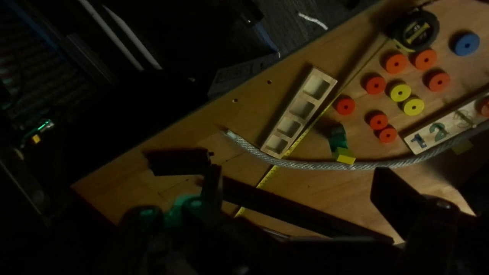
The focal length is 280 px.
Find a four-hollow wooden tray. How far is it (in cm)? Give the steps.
Position in the image: (295, 118)
Edge pixels: (286, 107), (308, 122)
Span in the image = sqrt((308 - 286)^2 + (122 - 107)^2) = 27 px
True span ≈ 5.7 cm
Distance from the camera = focal length * true span / span in the image = 280 * 5.7 / 27 = 59.1 cm
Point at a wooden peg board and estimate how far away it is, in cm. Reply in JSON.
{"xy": [449, 127], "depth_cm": 55.1}
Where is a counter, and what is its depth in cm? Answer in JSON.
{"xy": [248, 118], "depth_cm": 61.5}
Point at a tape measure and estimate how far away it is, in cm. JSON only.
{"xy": [416, 31], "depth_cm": 44.9}
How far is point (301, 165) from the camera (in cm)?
65.0
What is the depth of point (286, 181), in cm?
70.5
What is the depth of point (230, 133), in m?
0.630
